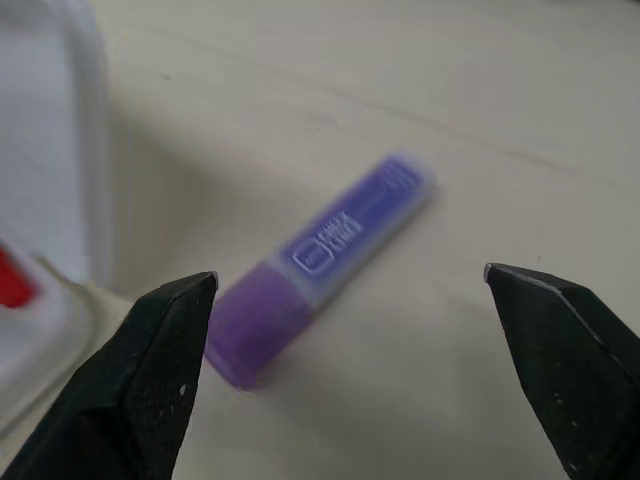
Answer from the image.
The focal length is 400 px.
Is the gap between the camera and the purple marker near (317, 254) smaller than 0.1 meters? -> no
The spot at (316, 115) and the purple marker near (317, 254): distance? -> approximately 0.099 meters
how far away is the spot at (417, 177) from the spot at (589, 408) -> approximately 0.117 meters
